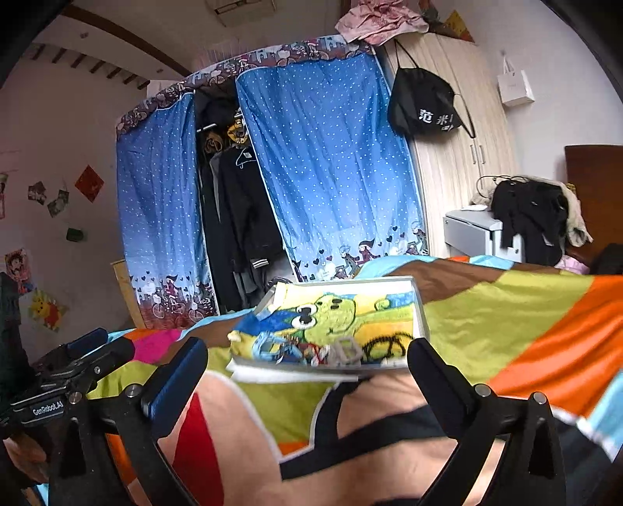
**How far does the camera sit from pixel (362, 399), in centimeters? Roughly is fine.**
about 32 centimeters

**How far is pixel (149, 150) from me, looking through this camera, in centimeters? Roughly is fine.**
about 95 centimeters

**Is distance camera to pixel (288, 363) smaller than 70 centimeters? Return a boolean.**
true

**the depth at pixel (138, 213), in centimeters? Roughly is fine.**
about 109 centimeters

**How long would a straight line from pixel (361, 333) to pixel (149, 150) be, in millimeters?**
about 1322 millimeters

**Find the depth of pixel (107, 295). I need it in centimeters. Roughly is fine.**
about 174 centimeters

